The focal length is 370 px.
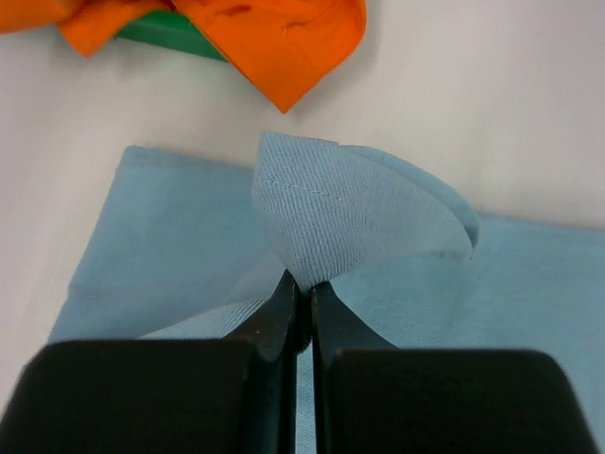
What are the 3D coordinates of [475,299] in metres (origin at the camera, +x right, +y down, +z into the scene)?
(0.141, 0.059, 0.310)

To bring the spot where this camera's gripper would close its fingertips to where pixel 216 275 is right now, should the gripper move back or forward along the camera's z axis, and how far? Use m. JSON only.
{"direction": "forward", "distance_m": 0.166}

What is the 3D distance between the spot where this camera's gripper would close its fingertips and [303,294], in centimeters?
3.3

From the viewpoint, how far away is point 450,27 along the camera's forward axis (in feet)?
1.173

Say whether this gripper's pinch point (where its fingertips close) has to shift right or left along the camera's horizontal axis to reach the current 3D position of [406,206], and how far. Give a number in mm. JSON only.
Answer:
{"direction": "right", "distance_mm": 44}

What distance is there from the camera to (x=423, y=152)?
33.6 centimetres

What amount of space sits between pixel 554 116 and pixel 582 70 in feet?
0.188

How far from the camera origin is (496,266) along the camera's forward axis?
312 mm

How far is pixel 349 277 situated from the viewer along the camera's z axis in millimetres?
315

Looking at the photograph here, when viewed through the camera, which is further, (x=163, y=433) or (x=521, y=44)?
(x=521, y=44)

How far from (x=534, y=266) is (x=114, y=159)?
0.380 metres

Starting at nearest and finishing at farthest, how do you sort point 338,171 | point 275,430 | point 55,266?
point 275,430, point 338,171, point 55,266

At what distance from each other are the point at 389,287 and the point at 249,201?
0.142 meters

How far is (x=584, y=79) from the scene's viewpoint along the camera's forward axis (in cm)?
34.7

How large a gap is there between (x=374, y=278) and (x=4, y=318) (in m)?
0.318

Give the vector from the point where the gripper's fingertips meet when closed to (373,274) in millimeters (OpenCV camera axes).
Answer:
(58, 21, 167)

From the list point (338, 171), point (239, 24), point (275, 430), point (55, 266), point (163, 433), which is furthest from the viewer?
point (55, 266)

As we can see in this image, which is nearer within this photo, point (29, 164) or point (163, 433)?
point (163, 433)

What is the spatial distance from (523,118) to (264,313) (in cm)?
34.7

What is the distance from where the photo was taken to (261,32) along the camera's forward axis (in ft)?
0.912

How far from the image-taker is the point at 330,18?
281 mm

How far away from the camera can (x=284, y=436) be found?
0.068 m

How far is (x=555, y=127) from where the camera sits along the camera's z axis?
1.115 feet

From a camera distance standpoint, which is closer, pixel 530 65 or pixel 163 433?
pixel 163 433

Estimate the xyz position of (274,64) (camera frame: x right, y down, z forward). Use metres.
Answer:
(-0.025, -0.124, 0.280)

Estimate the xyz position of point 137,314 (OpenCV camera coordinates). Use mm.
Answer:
(-144, 73, 312)

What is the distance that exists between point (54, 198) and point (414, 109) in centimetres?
33.8
